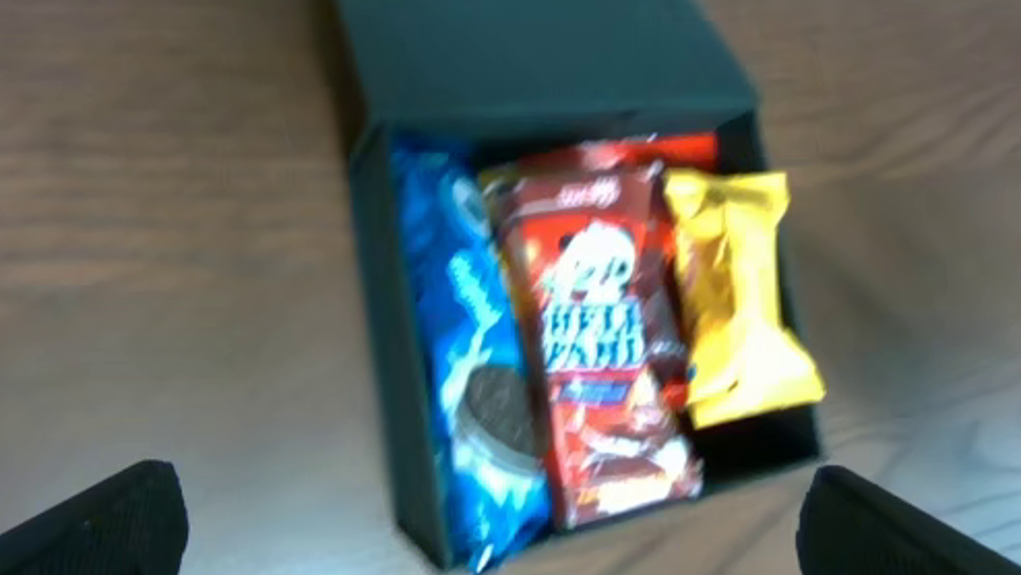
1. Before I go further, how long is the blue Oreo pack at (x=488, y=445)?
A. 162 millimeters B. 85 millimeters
A.
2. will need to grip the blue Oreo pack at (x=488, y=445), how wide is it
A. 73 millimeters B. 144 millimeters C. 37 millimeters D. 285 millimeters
C.
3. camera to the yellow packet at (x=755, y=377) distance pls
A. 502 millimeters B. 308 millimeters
B.
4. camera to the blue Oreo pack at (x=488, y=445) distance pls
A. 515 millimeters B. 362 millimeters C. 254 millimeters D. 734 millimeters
C.
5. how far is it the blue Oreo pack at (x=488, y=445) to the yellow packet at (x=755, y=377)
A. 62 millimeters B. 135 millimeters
B.
